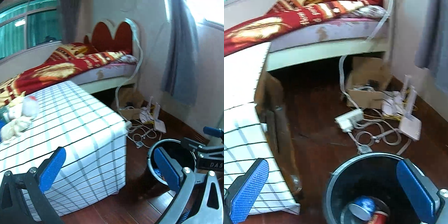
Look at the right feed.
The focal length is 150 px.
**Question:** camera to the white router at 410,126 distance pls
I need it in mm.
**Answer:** approximately 691 millimetres

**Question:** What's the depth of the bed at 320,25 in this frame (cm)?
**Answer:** approximately 68.5 centimetres

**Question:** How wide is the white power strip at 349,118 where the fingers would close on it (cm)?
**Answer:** approximately 8.1 centimetres

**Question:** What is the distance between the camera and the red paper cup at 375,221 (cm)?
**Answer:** approximately 37.5 centimetres

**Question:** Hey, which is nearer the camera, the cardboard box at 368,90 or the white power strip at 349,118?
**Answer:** the white power strip

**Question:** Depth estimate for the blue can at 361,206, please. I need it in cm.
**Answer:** approximately 39.9 centimetres

